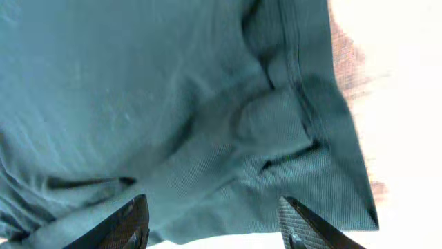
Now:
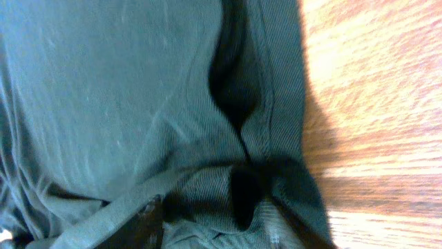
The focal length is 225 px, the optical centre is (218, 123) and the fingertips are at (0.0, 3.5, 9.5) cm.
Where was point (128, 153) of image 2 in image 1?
[142, 125]
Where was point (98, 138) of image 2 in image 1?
[100, 118]
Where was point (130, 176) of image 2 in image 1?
[150, 149]
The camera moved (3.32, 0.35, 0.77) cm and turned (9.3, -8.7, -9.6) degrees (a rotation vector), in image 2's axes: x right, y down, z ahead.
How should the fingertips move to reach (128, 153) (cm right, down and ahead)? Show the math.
Same point in image 1: (142, 125)
Lens distortion: small
Without the rotation = (142, 125) rotated by (-9.3, 8.7, 9.6) degrees = (176, 151)
Disparity in x = 176 - 128 = 48 px
Pixels from centre = 176 - 218 = -42 px
Depth = (focal length * move right - pixels from centre * move ahead) / disparity = (225 * 3.32 - (-42) * 0.77) / 48 = (747 - (-32.34)) / 48 = 779.34 / 48 = 16.2 cm
Right of the camera = (x - centre x) * depth / focal length = (128 - 218) * 16.2 / 225 = -6.5 cm
Down from the camera = (y - centre y) * depth / focal length = (153 - 123) * 16.2 / 225 = 2.2 cm
Offset = (right, down, depth) - fingertips = (-6.5, 2.2, 16.2) - (0.0, 3.5, 9.5) = (-6.5, -1.3, 6.7) cm
Between the fingers? no
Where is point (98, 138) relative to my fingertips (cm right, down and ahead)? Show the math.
Same point in image 1: (100, 118)
Lens distortion: small
Without the rotation = (100, 118) rotated by (-9.3, 8.7, 9.6) degrees = (140, 138)
Disparity in x = 140 - 98 = 42 px
Pixels from centre = 140 - 218 = -78 px
Depth = (focal length * move right - pixels from centre * move ahead) / disparity = (225 * 3.32 - (-78) * 0.77) / 42 = (747 - (-60.06)) / 42 = 807.06 / 42 = 19.2 cm
Right of the camera: about -10.4 cm
Down from the camera: about 1.3 cm
Offset = (right, down, depth) - fingertips = (-10.4, 1.3, 19.2) - (0.0, 3.5, 9.5) = (-10.4, -2.2, 9.7) cm
Between the fingers? no
